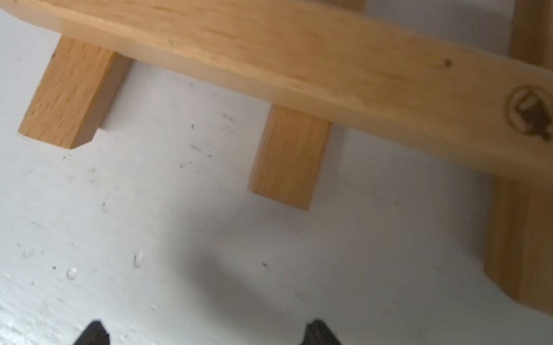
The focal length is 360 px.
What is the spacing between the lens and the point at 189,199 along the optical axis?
126 millimetres

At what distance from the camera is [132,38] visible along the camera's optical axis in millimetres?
78

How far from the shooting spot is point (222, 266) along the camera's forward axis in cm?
12.8

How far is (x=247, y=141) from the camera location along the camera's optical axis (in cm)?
12.8

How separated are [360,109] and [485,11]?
84 millimetres

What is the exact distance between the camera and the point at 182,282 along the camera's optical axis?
126 millimetres

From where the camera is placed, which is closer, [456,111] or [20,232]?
[456,111]

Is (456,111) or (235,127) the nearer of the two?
(456,111)

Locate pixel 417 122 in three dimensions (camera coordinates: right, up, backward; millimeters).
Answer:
(30, 11, -88)

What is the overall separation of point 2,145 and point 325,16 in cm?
11.8

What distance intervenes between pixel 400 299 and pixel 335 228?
0.100 ft

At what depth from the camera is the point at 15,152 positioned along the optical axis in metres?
0.116

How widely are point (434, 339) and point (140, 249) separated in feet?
0.340

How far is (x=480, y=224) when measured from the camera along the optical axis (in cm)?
14.0

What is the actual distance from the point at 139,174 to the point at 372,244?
8.4cm

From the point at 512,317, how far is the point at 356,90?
0.335 feet

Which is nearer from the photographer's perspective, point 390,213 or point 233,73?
point 233,73

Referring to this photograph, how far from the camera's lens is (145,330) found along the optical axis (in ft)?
0.408

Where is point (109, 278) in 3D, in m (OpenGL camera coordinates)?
(-0.060, -0.035, -0.122)

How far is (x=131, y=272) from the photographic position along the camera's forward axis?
4.85 inches

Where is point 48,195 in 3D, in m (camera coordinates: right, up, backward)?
(-0.082, -0.008, -0.118)
